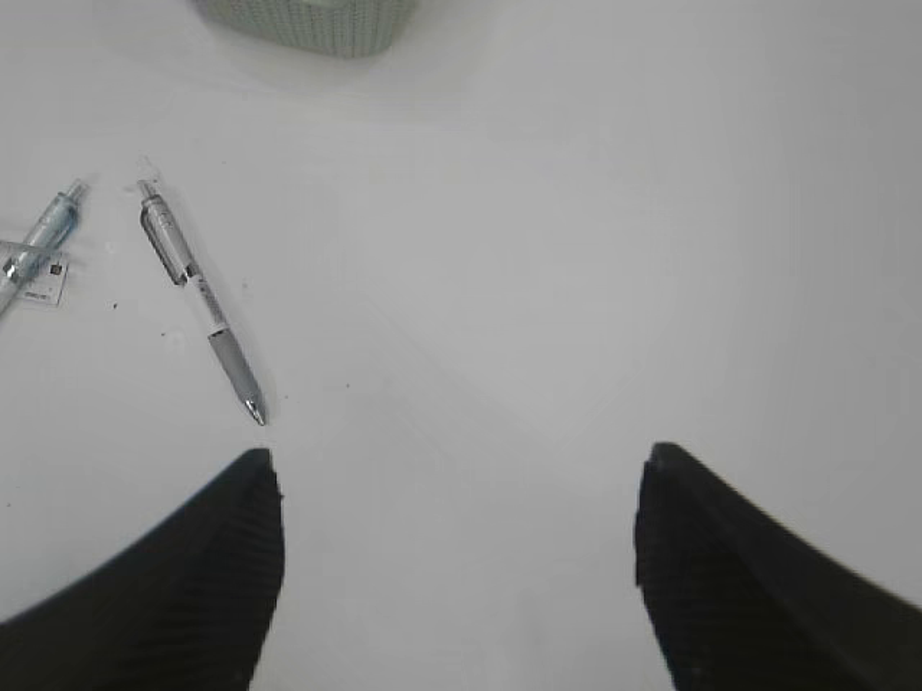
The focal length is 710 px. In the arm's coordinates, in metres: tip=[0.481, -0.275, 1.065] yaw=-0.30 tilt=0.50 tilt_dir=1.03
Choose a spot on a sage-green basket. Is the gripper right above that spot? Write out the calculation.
Sage-green basket: at (334, 28)
Spot straight below the gripper: (382, 390)
Error right in the image ≈ -0.025 m
Error up in the image ≈ 0.192 m
Image right, in the arm's axes = (cos(yaw), sin(yaw)) = (cos(-0.30), sin(-0.30)) = (0.955, -0.296)
Image up, in the arm's axes = (-sin(yaw), cos(yaw)) = (0.296, 0.955)
Move = error right · image right + error up · image up = -0.025 · (0.955, -0.296) + 0.192 · (0.296, 0.955) = (0.033, 0.191) m
New position = tip + move = (0.481, -0.275) + (0.033, 0.191) = (0.514, -0.084) m
Length of the move = √(0.033² + 0.191²) = 0.194 m
Lined up (within 0.02 m)? 0.194 ≥ 0.02, so no
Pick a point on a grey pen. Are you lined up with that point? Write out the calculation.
Grey pen: at (159, 222)
Spot straight below the gripper: (382, 390)
Error right in the image ≈ -0.120 m
Error up in the image ≈ 0.093 m
Image right, in the arm's axes = (cos(yaw), sin(yaw)) = (cos(-0.30), sin(-0.30)) = (0.955, -0.296)
Image up, in the arm's axes = (-sin(yaw), cos(yaw)) = (0.296, 0.955)
Move = error right · image right + error up · image up = -0.120 · (0.955, -0.296) + 0.093 · (0.296, 0.955) = (-0.087, 0.124) m
New position = tip + move = (0.481, -0.275) + (-0.087, 0.124) = (0.394, -0.151) m
Length of the move = √((-0.087)² + 0.124²) = 0.151 m
Lined up (within 0.02 m)? 0.151 ≥ 0.02, so no
